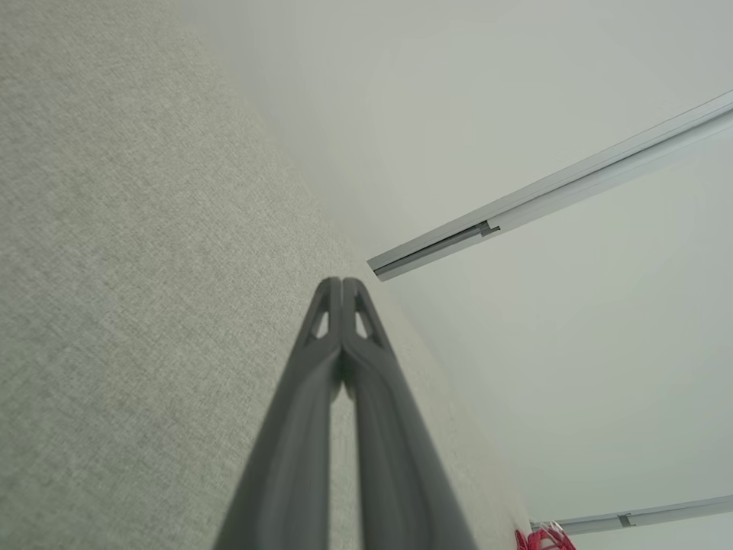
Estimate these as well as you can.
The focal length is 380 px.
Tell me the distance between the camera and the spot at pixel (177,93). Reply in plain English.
The spot at pixel (177,93) has a depth from the camera of 26.1 centimeters.

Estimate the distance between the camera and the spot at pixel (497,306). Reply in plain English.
The distance from the camera to the spot at pixel (497,306) comes out to 82.0 centimeters.

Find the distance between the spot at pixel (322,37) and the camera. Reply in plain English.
From where the picture was taken, the spot at pixel (322,37) is about 58.7 centimeters away.

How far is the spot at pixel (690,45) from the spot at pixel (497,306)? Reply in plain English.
The actual distance between the spot at pixel (690,45) and the spot at pixel (497,306) is close to 53.2 centimeters.

